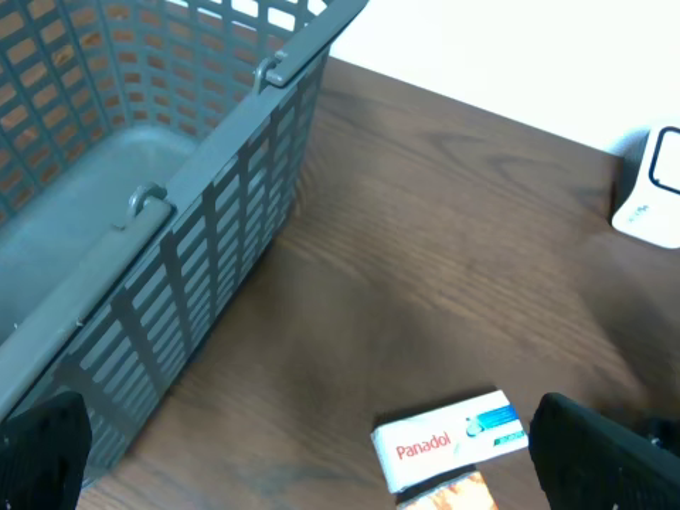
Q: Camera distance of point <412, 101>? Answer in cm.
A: 66.6 cm.
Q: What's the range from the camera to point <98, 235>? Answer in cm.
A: 44.7 cm.
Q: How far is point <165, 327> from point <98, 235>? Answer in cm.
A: 22.7 cm.
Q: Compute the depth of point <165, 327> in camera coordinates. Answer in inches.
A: 10.9 in.
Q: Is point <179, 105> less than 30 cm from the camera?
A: No.
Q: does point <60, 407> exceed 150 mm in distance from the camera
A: No.
